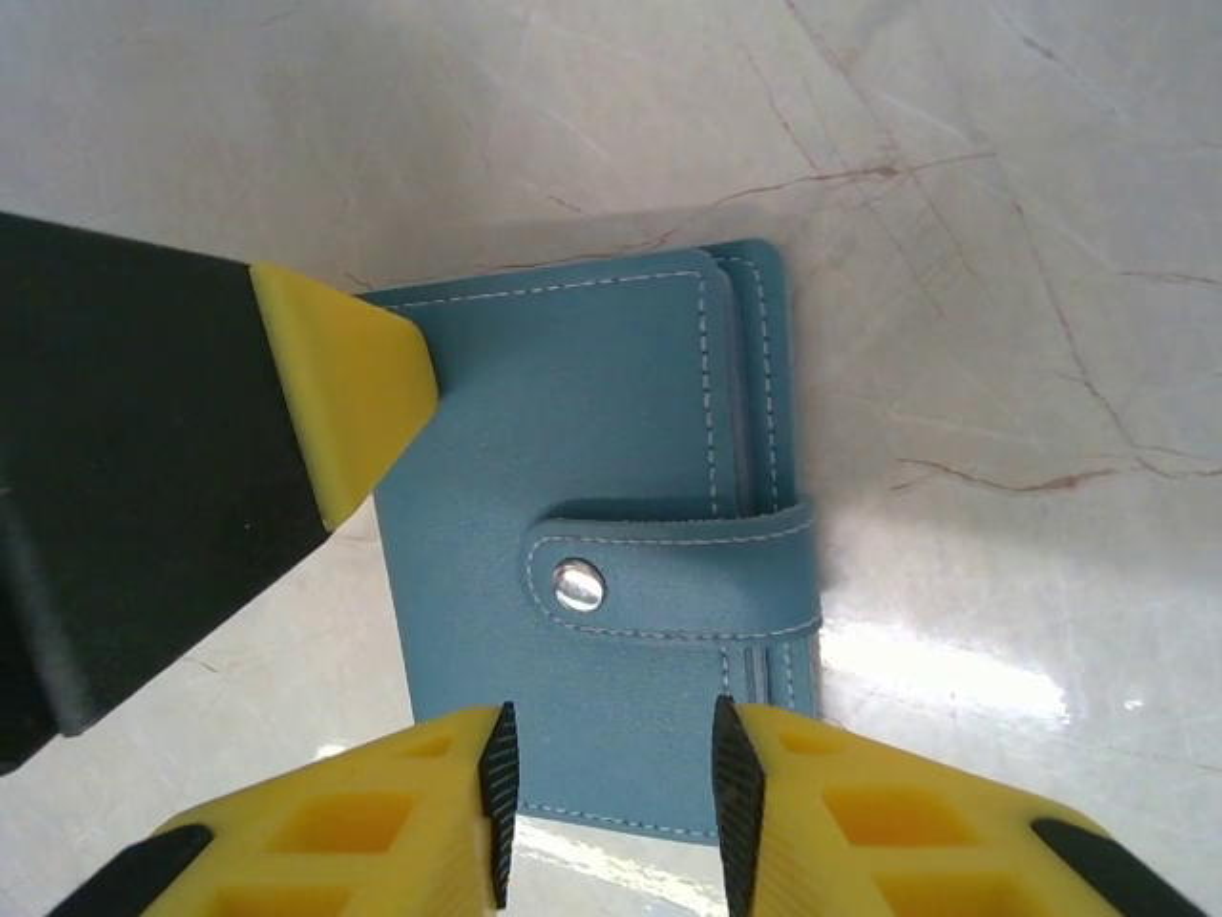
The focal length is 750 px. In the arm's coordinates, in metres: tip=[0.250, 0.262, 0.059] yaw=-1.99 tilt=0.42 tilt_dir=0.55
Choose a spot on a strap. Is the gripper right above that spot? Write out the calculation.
Strap: at (669, 564)
Spot straight below the gripper: (682, 633)
Offset right in the image ≈ -0.002 m
Offset up in the image ≈ 0.012 m
Image right, in the arm's axes = (cos(yaw), sin(yaw)) = (cos(-1.99), sin(-1.99)) = (-0.407, -0.913)
Image up, in the arm's axes = (-sin(yaw), cos(yaw)) = (0.913, -0.407)
Move = offset right × image right + offset up × image up = -0.002 × (-0.407, -0.913) + 0.012 × (0.913, -0.407) = (0.012, -0.003) m
New position = tip + move = (0.250, 0.262) + (0.012, -0.003) = (0.262, 0.259) m
Length of the move = √(0.012² + (-0.003)²) = 0.012 m
Lined up (within 0.02 m)? 0.012 < 0.02, so yes
